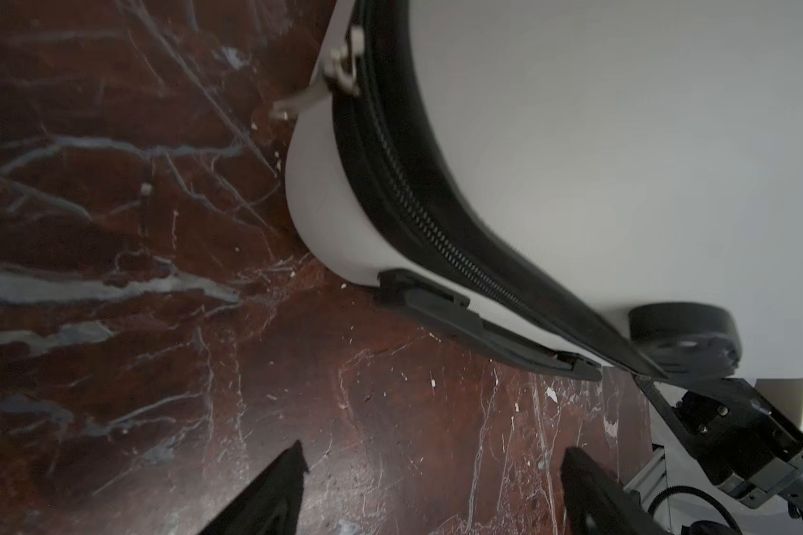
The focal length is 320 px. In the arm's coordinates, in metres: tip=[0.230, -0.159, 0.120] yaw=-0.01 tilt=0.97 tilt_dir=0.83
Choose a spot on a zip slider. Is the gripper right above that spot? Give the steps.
Zip slider: pixel (337, 76)
Spot straight below the gripper: (288, 417)
Gap right in the picture ≈ -0.038 m, after correcting for the viewing angle (in raw pixels, the point is right of the landing spot)
Gap up in the picture ≈ 0.098 m
Picture right, in the arm's axes = (cos(yaw), sin(yaw)) = (cos(-0.01), sin(-0.01)) = (1.000, -0.010)
Picture up, in the arm's axes = (-sin(yaw), cos(yaw)) = (0.010, 1.000)
Move = gap right × picture right + gap up × picture up = -0.038 × (1.000, -0.010) + 0.098 × (0.010, 1.000) = (-0.037, 0.098) m
Goal = tip + move = (0.230, -0.159) + (-0.037, 0.098) = (0.193, -0.061) m
Length of the move = √((-0.037)² + 0.098²) = 0.105 m
Lined up (within 0.02 m)? 0.105 ≥ 0.02, so no
